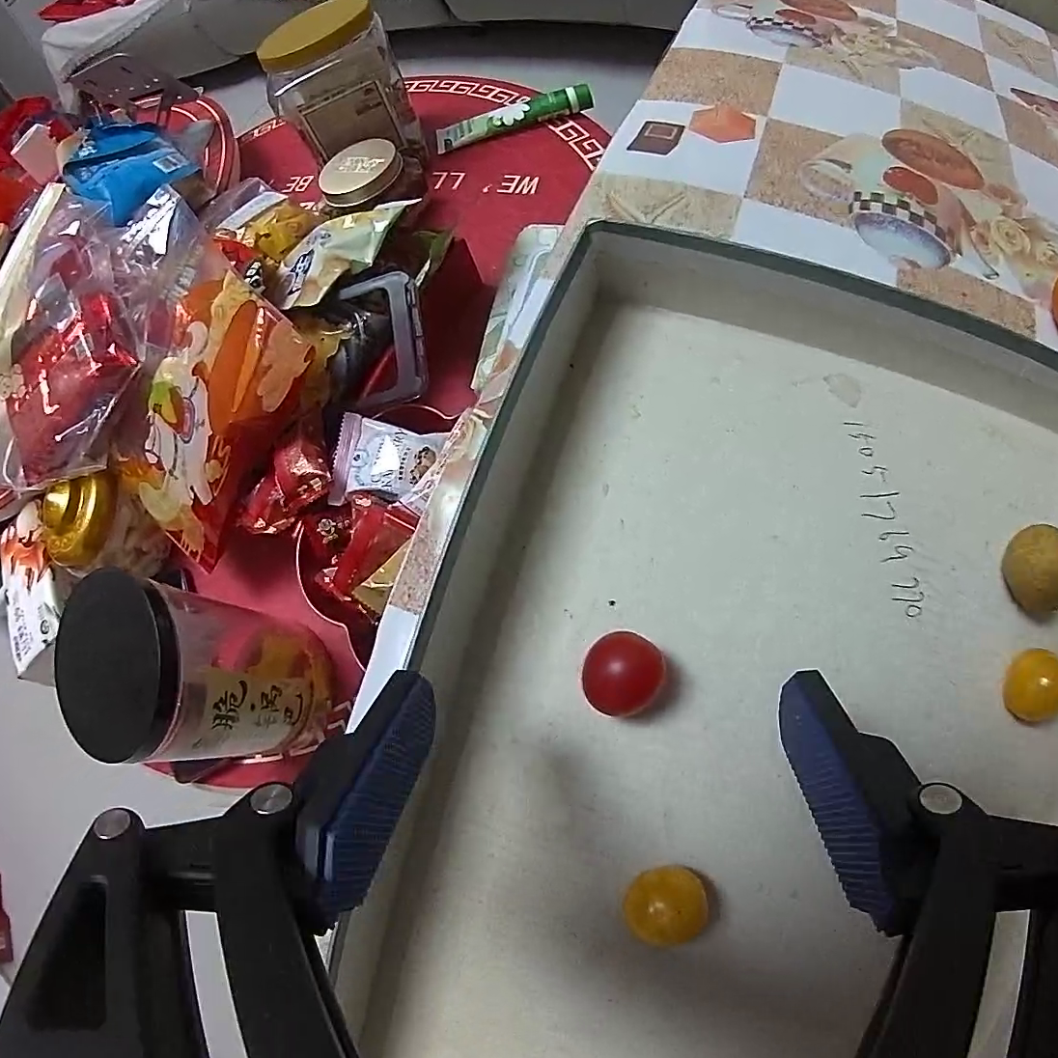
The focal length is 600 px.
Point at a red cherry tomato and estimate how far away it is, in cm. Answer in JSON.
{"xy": [622, 673], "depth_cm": 14.2}
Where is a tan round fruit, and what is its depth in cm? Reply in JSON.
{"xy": [1040, 569], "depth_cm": 14.0}
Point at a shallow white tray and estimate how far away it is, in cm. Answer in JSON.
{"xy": [801, 288], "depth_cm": 16.7}
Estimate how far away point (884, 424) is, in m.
0.176
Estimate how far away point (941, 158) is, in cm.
21.6
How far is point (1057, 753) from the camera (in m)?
0.141
